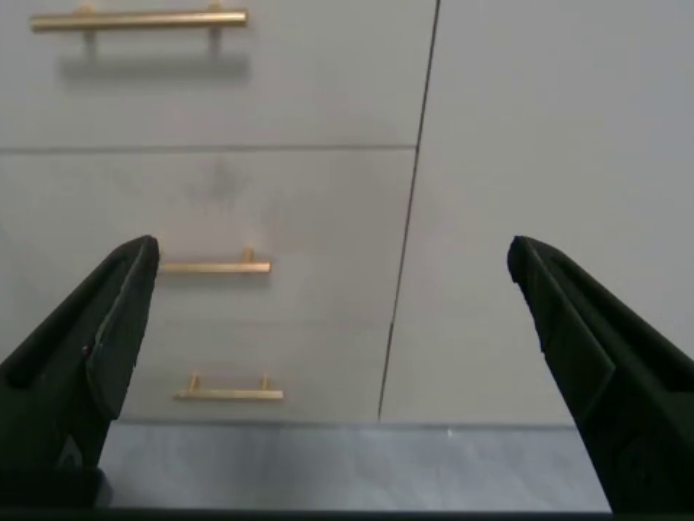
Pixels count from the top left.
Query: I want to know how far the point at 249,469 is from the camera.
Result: I'd estimate 73.7 centimetres.
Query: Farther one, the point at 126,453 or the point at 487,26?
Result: The farther one is the point at 126,453.
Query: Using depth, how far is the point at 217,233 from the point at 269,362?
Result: Close to 22.9 centimetres.
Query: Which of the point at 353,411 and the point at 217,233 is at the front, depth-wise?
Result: the point at 217,233
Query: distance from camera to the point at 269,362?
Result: Its depth is about 64.3 centimetres.
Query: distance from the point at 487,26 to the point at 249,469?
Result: The distance is about 67.8 centimetres.
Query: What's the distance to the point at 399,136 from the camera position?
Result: Approximately 43.3 centimetres.
